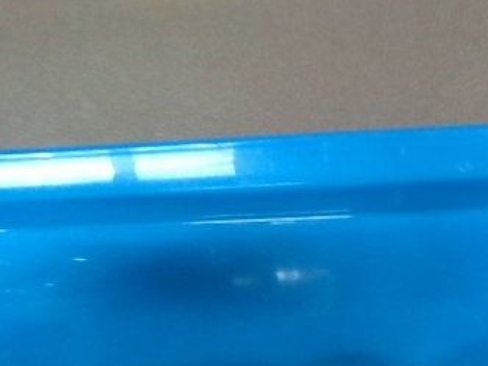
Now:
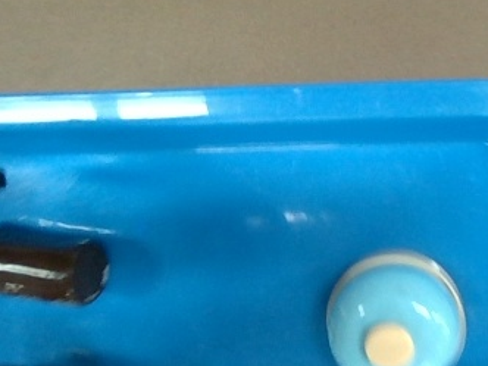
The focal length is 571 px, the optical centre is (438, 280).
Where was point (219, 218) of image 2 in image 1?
[167, 317]
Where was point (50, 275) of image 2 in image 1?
out of view
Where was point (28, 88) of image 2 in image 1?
out of view
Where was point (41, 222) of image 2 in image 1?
out of view
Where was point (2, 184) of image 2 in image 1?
out of view
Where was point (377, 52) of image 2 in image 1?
[375, 87]
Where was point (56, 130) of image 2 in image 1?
out of view
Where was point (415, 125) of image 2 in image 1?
[430, 191]
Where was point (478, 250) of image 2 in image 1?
out of view
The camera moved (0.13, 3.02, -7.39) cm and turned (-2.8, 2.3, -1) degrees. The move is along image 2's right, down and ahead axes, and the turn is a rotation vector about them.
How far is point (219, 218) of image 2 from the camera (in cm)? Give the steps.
Match in image 1: (167, 317)
Lens distortion: small
Without the rotation = (167, 317) rotated by (2.8, -2.3, 1) degrees = (138, 284)
Disparity in x = 138 − 219 = -81 px
Pixels from centre = 138 − 438 = -300 px
Depth = (focal length × move right − pixels from centre × move ahead) / disparity = (571 × 0.13 − (-300) × (-7.39)) / (-81) = (74.23 − 2217) / (-81) = -2142.77 / (-81) = 26.5 cm
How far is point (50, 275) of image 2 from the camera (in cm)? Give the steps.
Match in image 1: out of view, so can't triangulate
Depth by eye ≈ 23.4 cm
